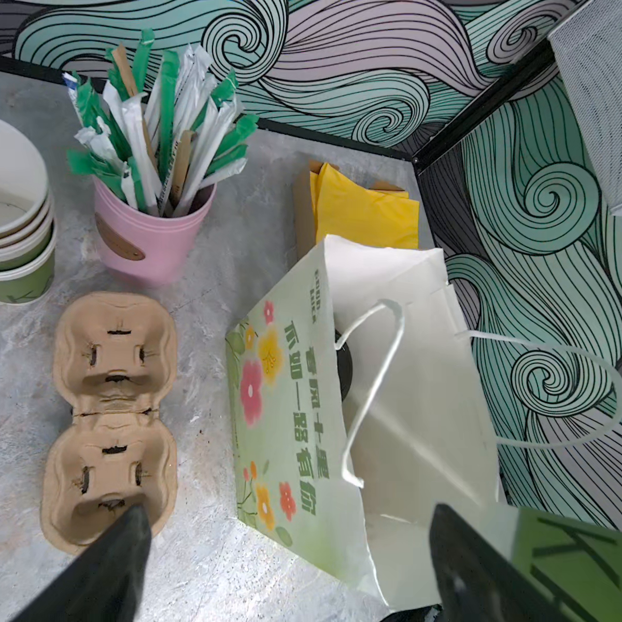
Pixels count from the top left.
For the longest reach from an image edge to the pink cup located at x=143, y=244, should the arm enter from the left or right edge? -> Right.
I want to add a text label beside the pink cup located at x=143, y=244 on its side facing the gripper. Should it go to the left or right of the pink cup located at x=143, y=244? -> Right.
